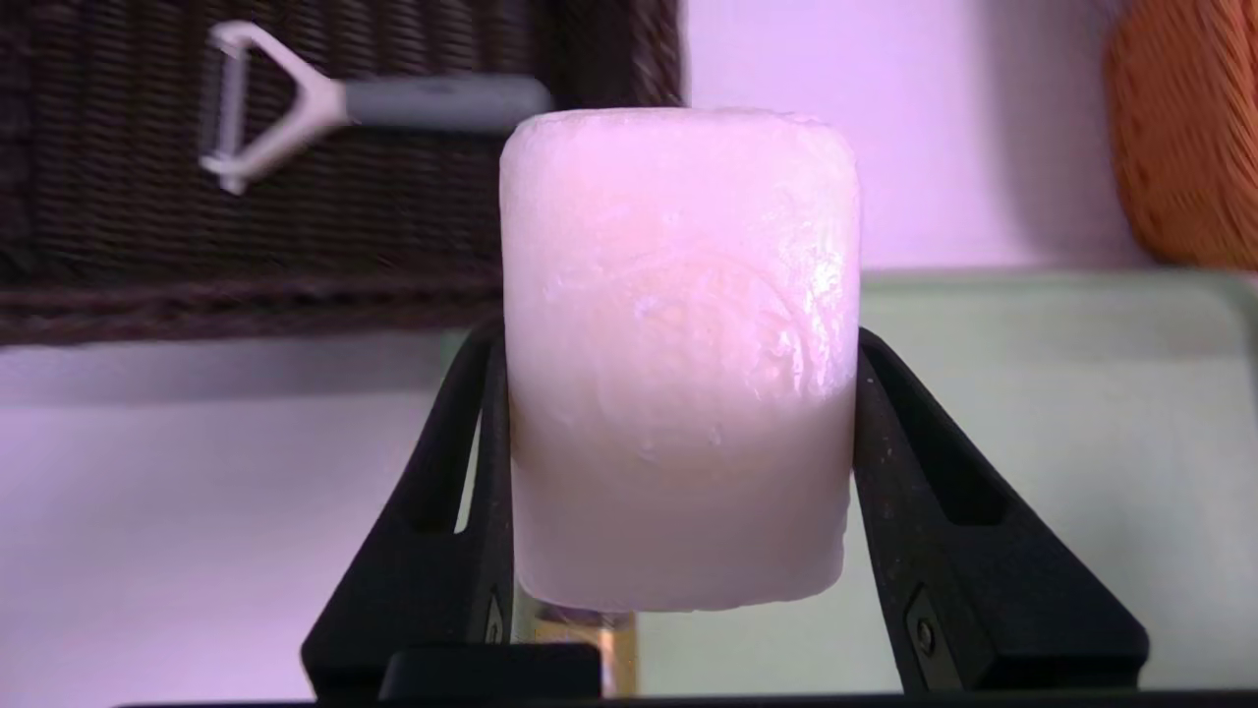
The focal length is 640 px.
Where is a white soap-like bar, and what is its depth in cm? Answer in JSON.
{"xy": [678, 355], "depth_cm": 11.1}
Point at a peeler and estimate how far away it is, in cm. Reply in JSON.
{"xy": [324, 99], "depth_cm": 26.3}
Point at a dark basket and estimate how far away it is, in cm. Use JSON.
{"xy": [127, 226], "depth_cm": 27.0}
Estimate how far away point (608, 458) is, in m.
0.115
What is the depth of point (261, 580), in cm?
26.1
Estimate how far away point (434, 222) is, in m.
0.279
